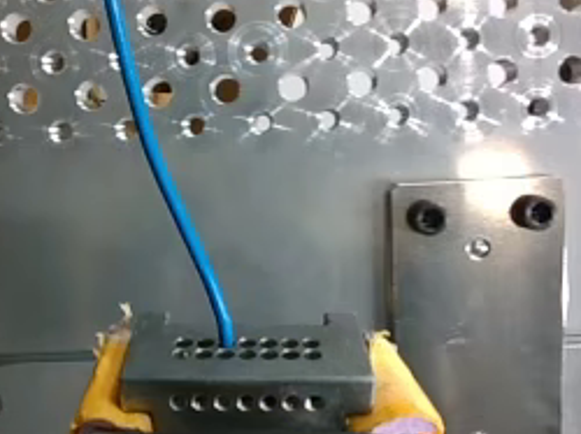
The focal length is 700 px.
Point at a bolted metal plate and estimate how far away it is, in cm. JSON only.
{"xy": [475, 326], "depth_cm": 21.2}
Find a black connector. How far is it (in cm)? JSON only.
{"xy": [245, 370], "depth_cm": 11.5}
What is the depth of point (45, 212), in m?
0.214
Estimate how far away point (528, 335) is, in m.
0.212
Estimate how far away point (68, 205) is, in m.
0.214
